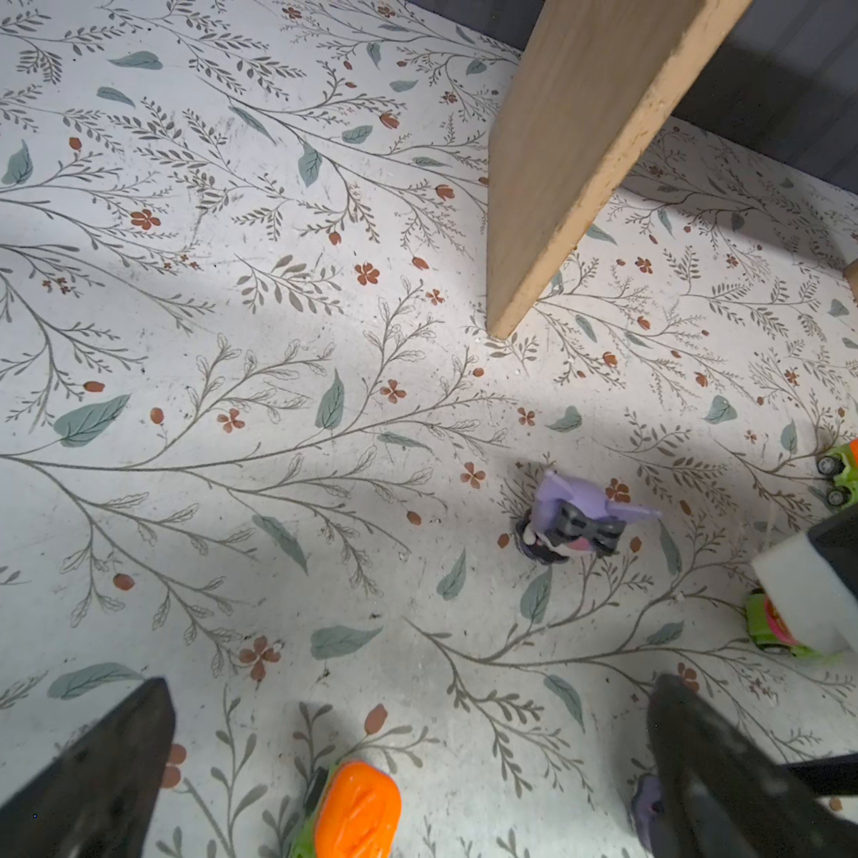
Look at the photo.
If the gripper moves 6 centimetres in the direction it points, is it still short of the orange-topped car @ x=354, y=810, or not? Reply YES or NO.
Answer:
NO
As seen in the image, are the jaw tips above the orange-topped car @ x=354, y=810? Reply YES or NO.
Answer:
YES
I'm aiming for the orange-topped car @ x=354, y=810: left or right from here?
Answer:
left
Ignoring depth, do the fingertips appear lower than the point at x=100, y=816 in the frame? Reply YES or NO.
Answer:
NO
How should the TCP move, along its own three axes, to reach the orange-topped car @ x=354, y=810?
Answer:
left 1.7 centimetres, down 8.7 centimetres, forward 2.7 centimetres
